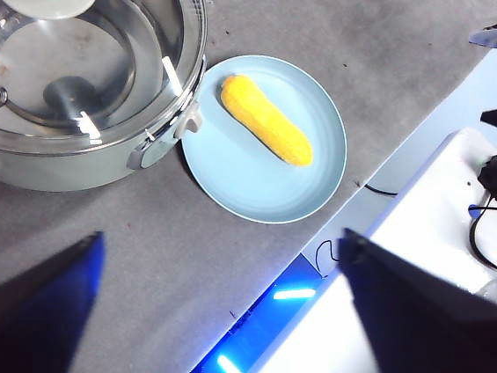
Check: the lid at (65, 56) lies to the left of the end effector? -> Yep
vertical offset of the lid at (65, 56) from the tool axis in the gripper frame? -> Up by 3.5 cm
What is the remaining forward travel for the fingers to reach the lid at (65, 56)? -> 25.4 cm
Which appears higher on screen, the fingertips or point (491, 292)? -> The fingertips
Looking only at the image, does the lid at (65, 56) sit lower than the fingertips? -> Nope
